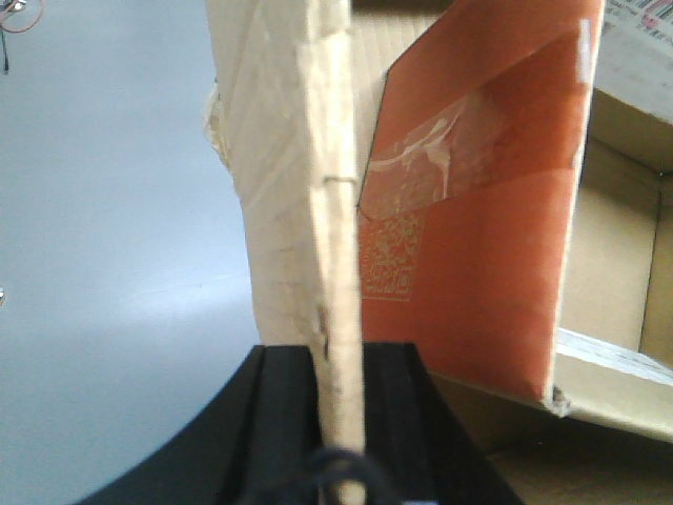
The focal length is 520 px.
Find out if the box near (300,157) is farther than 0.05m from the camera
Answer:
Yes
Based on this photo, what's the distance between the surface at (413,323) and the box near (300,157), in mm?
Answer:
Around 133mm, point to point.
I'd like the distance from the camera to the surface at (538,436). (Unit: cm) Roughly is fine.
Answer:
I'd say 31cm.
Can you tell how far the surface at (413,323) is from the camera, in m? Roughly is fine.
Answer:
Depth: 0.21m.
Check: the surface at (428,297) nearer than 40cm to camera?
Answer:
Yes
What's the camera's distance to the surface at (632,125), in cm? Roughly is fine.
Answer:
The depth is 31cm.
